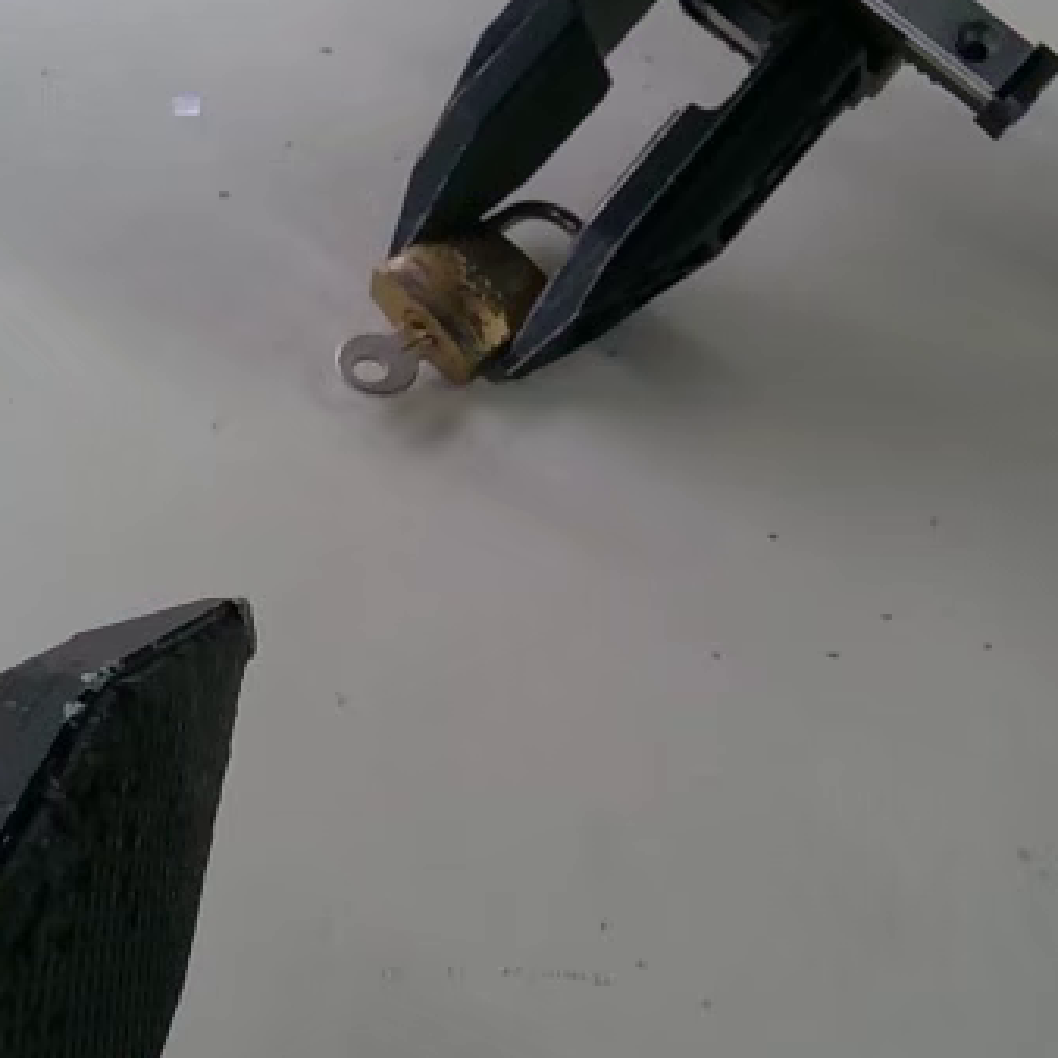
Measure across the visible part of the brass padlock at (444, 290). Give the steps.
Actual span ≈ 2.3 cm
Endpoints: (393, 261), (516, 330)
Span in pixels = sqrt((516 - 393)^2 + (330 - 261)^2) = 141 px
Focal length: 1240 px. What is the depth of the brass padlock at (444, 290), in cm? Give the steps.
Distance from the camera = focal length * actual span / span in pixels = 1240 * 2.3 / 141 = 20.2 cm
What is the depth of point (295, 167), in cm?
22.8
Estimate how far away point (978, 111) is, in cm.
18.0
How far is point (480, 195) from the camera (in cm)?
21.3
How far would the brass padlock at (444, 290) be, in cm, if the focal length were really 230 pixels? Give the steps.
Distance from the camera = focal length * actual span / span in pixels = 230 * 2.3 / 141 = 3.8 cm
